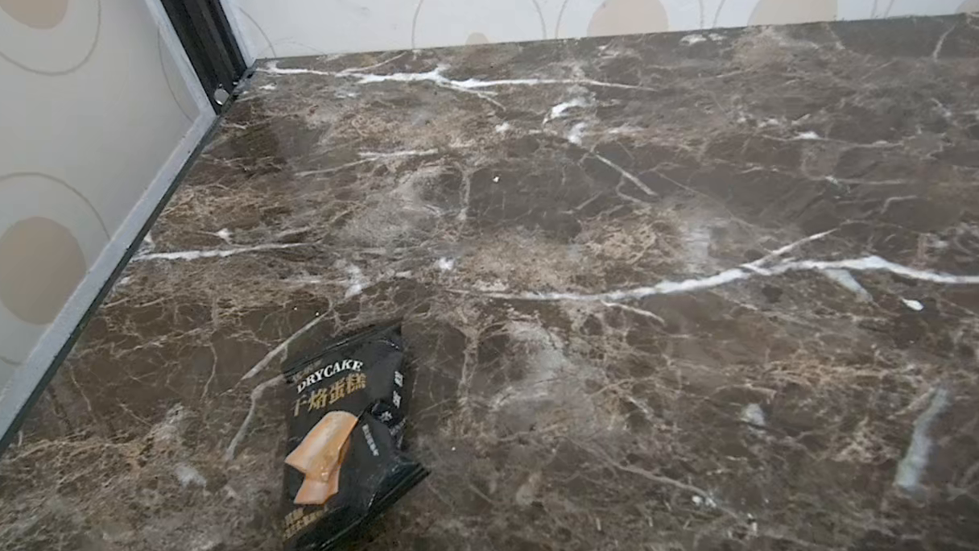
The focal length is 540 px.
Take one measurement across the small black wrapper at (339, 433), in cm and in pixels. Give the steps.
Actual size ≈ 6.8 cm
Opposite edges: (323, 346), (357, 528)
Size in the image = √((357 - 323)² + (528 - 346)²) = 185 px
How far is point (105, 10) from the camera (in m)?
0.356
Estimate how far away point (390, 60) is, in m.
0.385
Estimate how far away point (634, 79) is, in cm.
32.9
